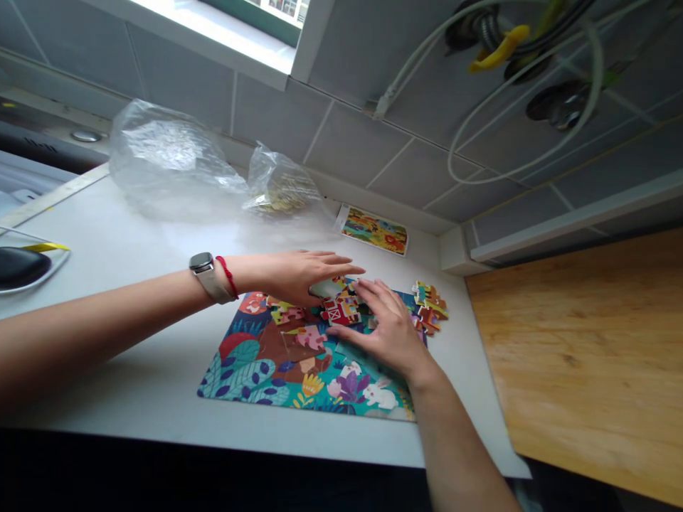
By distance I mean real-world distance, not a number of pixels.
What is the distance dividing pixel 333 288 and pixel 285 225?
179 mm

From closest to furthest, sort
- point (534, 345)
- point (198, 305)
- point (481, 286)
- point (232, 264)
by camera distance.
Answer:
point (198, 305), point (232, 264), point (534, 345), point (481, 286)

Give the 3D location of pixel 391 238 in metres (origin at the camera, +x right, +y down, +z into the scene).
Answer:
(0.109, -0.053, 0.506)

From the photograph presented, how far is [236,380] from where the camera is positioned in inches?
9.74

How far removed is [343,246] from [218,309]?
0.854 feet

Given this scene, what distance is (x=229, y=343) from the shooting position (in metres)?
0.263

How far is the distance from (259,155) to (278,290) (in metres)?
0.275

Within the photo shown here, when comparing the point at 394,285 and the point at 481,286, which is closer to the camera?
the point at 394,285

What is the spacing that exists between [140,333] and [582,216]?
1.931 feet

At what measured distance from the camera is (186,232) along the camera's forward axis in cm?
31.7

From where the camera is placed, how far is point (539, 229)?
41.9cm

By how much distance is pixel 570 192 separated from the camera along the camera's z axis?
395mm

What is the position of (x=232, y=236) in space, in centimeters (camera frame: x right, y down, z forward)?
(-18.1, -4.3, 34.6)

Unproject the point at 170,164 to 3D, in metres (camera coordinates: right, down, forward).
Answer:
(-0.231, -0.164, 0.267)

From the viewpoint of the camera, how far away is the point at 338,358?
0.314 meters

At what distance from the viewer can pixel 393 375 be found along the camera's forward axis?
0.339 meters

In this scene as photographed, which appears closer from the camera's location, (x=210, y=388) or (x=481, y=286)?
(x=210, y=388)

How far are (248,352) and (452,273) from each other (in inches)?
17.89

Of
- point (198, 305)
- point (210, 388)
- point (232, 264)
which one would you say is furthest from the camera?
point (210, 388)

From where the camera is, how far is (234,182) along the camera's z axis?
0.332 meters

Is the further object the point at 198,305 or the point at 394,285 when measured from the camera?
the point at 394,285

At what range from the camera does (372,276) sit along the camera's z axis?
423 mm

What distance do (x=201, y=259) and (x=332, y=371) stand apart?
254mm
